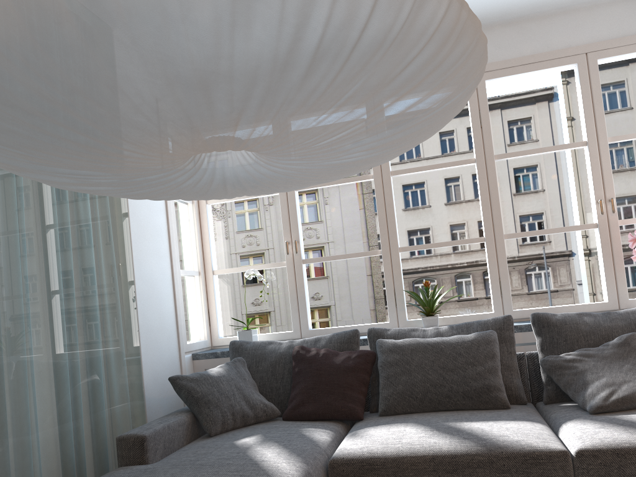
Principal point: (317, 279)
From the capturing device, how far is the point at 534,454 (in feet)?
6.92

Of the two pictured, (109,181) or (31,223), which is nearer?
(109,181)

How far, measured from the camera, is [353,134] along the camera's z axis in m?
1.36

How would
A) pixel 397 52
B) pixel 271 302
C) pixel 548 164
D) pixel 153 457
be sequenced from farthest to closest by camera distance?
1. pixel 271 302
2. pixel 548 164
3. pixel 153 457
4. pixel 397 52

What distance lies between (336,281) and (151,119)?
2366 inches

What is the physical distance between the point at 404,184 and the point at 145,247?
190 ft

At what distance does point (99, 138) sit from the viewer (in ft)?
3.95

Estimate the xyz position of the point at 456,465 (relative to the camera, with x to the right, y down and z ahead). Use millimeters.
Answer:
(544, 732, 2164)

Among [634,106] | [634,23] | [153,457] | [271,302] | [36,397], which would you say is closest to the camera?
[36,397]

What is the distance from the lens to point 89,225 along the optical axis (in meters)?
2.81

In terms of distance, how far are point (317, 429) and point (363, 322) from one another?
5749cm

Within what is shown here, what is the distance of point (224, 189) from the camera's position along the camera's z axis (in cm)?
178

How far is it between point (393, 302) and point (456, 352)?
3.01ft

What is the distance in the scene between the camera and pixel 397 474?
7.25 feet

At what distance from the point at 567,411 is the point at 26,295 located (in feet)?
8.14

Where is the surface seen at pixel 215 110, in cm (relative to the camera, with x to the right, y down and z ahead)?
(-21, -35, 113)

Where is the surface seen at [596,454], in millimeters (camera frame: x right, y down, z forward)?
(1042, 655, 2055)

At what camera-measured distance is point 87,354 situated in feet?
8.78

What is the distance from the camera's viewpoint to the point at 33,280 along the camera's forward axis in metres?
2.38

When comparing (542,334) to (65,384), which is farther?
(542,334)

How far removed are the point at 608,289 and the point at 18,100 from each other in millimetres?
3408

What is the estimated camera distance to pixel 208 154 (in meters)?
1.61

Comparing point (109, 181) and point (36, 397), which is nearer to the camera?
point (109, 181)
